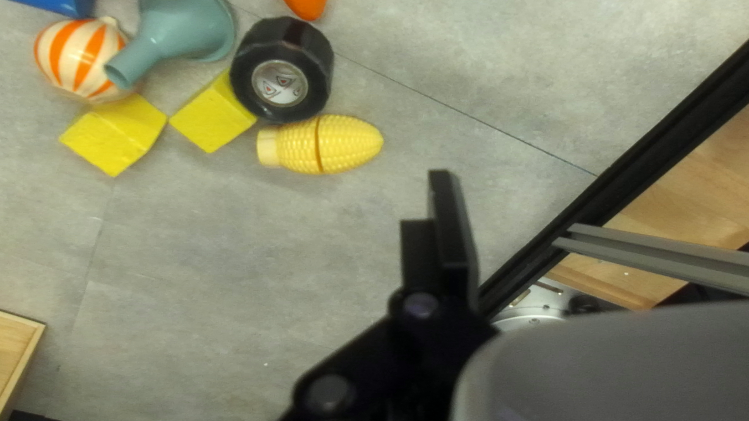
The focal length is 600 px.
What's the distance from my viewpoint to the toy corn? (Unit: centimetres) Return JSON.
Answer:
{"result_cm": 36.2}
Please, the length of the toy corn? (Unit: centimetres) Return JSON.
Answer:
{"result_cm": 7.9}
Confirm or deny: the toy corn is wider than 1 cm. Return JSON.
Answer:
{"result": true}
